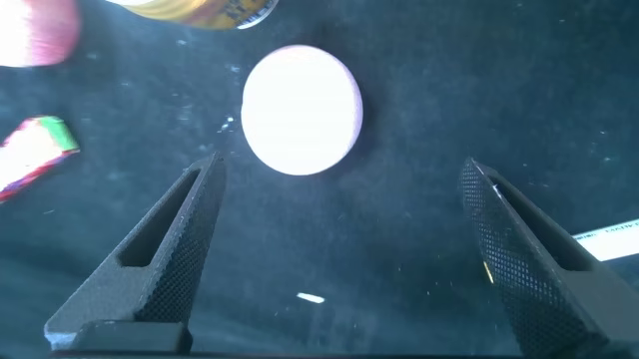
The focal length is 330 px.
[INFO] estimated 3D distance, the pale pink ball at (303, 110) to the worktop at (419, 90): 0.07 m
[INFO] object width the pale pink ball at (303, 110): 0.06 m
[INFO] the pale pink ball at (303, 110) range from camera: 0.16 m
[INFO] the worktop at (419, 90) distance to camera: 0.19 m
